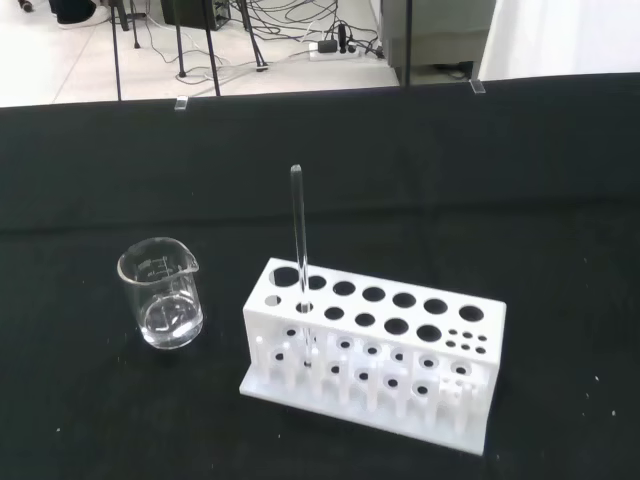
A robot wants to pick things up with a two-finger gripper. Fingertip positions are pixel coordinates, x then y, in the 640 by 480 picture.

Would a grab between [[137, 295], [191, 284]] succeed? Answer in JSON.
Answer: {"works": false, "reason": "too_narrow"}

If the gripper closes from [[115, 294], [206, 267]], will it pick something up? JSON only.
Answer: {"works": true}

